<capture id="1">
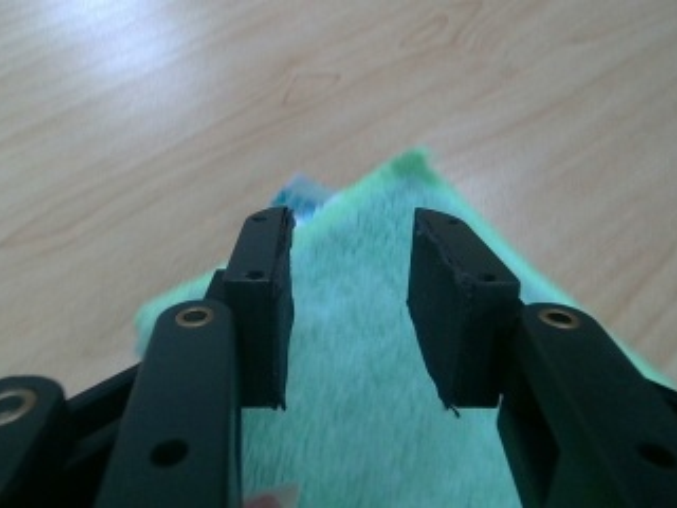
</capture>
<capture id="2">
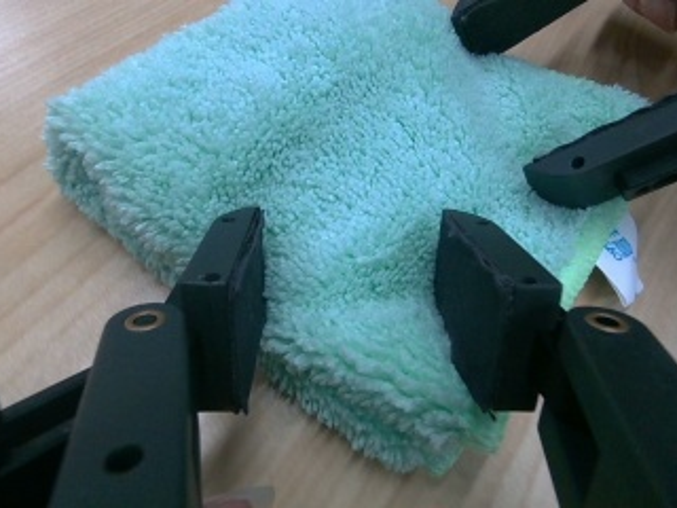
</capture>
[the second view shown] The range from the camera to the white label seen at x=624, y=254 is 131 mm.
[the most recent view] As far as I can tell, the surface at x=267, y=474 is 96 mm from the camera.
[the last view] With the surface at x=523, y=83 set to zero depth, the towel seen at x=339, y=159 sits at -37 mm.
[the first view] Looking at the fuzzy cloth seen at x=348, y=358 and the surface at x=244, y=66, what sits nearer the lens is the fuzzy cloth seen at x=348, y=358.
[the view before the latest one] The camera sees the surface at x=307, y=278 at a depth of 165 mm.
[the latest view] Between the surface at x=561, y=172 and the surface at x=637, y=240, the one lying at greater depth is the surface at x=637, y=240.
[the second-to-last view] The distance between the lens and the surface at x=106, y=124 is 191 mm.
